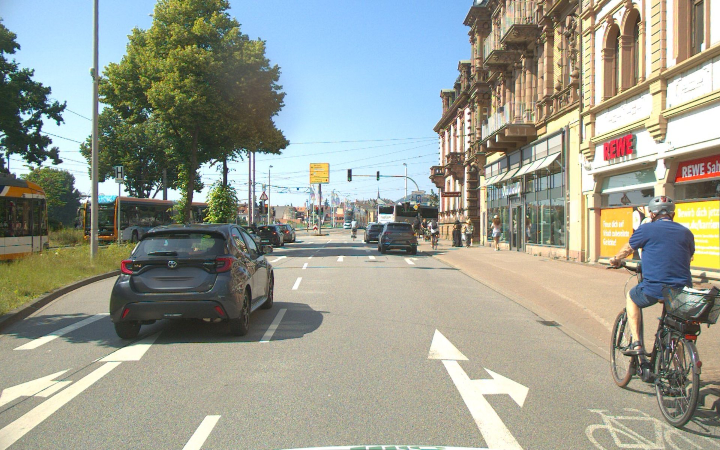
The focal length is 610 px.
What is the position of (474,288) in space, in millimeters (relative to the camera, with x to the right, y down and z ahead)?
(2544, 1513, 14186)

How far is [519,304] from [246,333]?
19.4 ft

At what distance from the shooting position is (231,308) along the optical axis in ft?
24.5

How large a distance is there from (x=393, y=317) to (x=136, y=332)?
4015 mm

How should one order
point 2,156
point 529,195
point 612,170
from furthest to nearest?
point 2,156, point 529,195, point 612,170

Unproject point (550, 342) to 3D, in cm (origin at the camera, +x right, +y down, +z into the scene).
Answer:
(243, 153, 799)

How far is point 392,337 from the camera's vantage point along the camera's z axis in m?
8.06

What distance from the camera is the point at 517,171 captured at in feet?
91.8

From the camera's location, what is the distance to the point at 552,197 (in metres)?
24.8

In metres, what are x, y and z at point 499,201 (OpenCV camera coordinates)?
(7.33, -1.05, 33.16)

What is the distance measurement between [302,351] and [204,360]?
1.12 meters

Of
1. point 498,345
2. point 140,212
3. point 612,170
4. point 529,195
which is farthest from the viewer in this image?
point 140,212

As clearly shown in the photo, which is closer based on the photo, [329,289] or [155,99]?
[329,289]

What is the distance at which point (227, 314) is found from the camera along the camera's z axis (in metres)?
7.32

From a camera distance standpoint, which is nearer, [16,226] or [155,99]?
[16,226]

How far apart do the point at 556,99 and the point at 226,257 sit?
2034 centimetres

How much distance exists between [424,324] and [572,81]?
16665 millimetres

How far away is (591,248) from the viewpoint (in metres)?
21.3

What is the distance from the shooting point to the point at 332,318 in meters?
9.41

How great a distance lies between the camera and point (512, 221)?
3052 centimetres

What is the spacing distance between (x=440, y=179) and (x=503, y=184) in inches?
925

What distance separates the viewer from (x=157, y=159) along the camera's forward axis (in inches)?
2807

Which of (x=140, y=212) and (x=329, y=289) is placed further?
(x=140, y=212)
